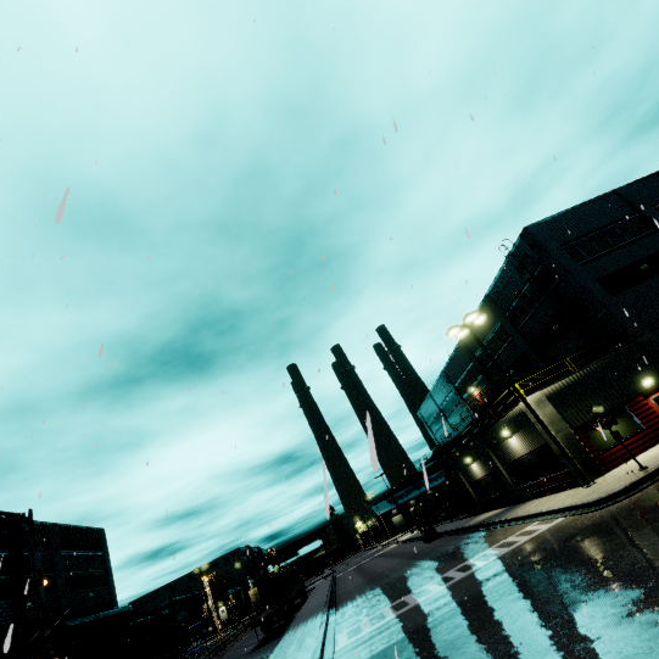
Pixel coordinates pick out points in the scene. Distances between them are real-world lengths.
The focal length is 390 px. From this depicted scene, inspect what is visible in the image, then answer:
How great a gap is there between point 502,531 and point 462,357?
80.3ft

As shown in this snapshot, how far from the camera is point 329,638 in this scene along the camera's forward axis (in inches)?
626

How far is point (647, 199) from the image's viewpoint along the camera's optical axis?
2936 cm

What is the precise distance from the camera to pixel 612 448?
20377 millimetres

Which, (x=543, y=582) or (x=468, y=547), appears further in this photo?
(x=468, y=547)

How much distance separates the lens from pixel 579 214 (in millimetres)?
28713

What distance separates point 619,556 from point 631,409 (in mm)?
15711

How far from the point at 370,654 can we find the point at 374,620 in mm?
4764

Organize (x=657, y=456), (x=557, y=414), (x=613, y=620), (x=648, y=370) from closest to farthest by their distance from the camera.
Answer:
(x=613, y=620), (x=657, y=456), (x=557, y=414), (x=648, y=370)

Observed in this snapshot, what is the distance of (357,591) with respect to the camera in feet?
90.1

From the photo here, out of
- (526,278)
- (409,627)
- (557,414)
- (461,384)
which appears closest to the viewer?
(409,627)

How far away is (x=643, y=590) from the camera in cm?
687

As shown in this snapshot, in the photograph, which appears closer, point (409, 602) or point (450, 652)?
point (450, 652)

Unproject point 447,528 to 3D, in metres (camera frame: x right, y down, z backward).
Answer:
(11.17, 19.01, -36.79)

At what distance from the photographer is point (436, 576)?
17.7 m

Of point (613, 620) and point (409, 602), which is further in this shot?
point (409, 602)

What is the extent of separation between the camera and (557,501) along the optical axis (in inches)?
752

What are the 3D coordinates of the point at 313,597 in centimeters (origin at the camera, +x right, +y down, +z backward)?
(-165, 2723, -3836)

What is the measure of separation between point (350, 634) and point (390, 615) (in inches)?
76.9

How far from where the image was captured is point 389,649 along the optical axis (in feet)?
35.2

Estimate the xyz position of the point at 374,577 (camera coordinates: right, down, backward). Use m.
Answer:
(3.52, 19.76, -30.24)

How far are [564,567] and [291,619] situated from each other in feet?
102

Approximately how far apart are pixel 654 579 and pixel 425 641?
18.7ft
